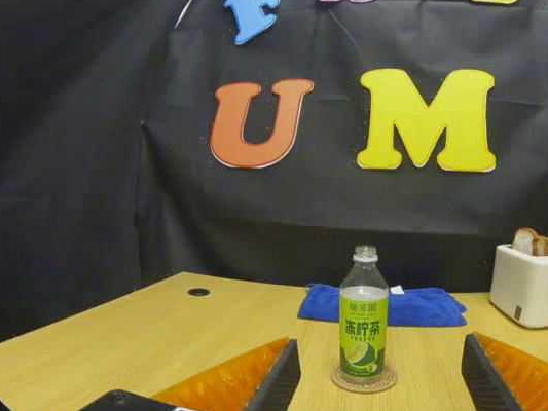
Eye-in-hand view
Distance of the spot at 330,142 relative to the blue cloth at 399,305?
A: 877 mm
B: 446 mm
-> B
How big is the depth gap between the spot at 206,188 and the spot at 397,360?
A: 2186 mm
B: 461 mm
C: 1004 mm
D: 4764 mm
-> B
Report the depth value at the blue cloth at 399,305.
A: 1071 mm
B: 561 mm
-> B
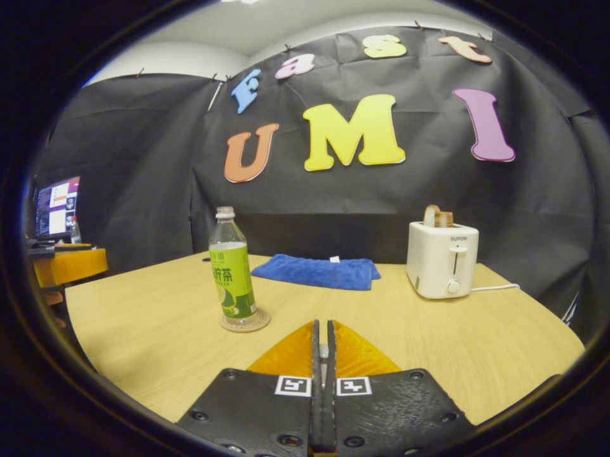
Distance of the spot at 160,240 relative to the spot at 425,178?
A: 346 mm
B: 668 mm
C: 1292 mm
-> C
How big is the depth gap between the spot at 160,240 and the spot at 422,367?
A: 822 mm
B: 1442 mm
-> A
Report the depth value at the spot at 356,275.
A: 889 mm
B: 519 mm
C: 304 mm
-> B
